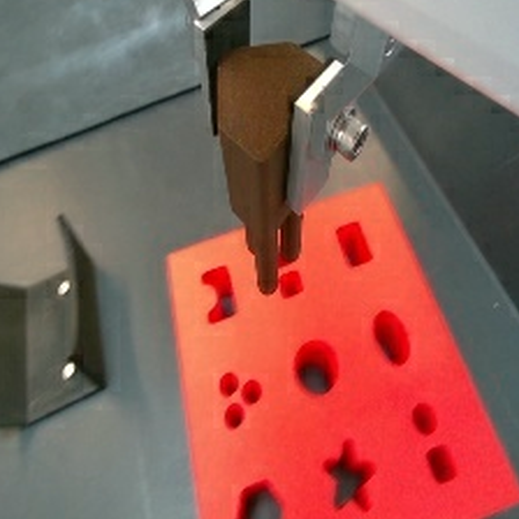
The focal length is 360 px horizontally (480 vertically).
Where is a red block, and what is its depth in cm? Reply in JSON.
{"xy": [353, 369], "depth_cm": 30.0}
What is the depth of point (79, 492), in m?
0.323
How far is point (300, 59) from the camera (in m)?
0.128
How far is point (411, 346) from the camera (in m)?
0.304
